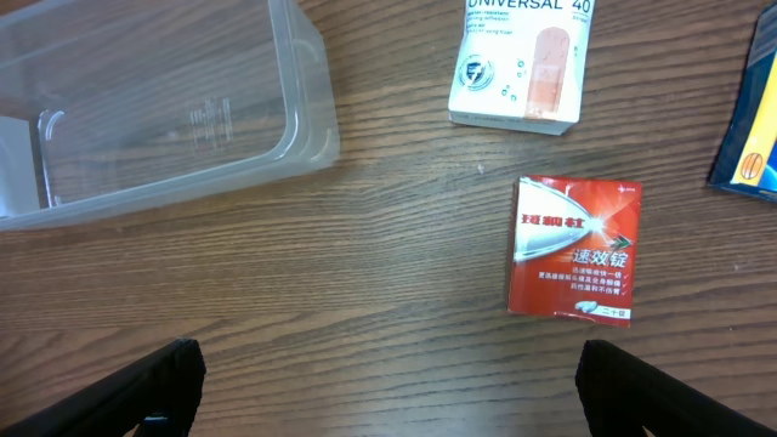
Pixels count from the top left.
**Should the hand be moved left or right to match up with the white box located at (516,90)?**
Right for the white box located at (516,90).

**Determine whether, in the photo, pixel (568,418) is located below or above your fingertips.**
In the photo, pixel (568,418) is below the fingertips.

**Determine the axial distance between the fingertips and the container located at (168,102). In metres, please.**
Roughly 0.278 metres ahead of the tips.

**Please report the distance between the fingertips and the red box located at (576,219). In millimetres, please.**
Close to 186 millimetres.

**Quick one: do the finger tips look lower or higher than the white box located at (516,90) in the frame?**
The finger tips are lower in the frame.

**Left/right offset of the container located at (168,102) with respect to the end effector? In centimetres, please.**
Roughly 19.1 centimetres to the left for the container located at (168,102).

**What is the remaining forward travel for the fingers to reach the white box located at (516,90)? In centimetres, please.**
It's 17.7 centimetres.

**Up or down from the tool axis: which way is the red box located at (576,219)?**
To aim directly at the red box located at (576,219), the end effector must shift, in its own frame, down.

